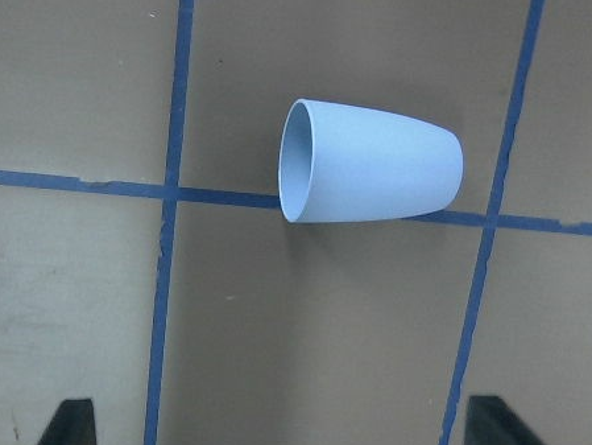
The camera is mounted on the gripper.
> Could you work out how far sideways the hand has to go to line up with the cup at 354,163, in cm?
5.4 to the right
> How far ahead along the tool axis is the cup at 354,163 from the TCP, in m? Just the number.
0.223
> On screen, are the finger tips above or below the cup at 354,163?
below
